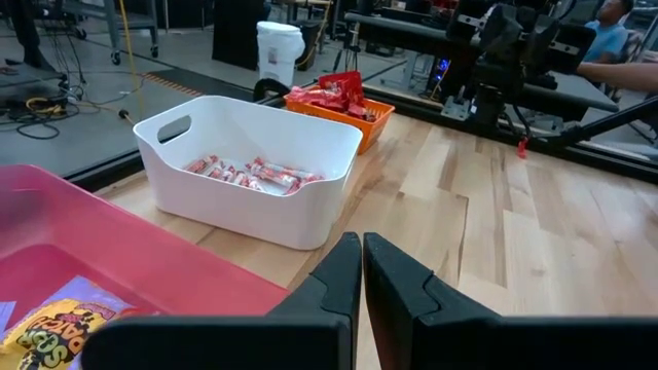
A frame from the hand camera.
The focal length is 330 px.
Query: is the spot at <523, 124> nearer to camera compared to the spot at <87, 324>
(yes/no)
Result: No.
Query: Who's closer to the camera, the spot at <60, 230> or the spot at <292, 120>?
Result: The spot at <60, 230>.
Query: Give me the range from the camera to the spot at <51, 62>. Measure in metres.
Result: 3.142 m.
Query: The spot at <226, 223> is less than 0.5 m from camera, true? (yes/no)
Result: Yes.
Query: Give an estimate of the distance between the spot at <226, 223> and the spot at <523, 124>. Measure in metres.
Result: 0.616 m.
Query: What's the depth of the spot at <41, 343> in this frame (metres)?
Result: 0.177 m.
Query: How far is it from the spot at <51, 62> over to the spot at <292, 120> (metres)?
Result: 3.967 m.
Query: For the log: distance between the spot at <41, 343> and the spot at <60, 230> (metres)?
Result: 0.116 m.
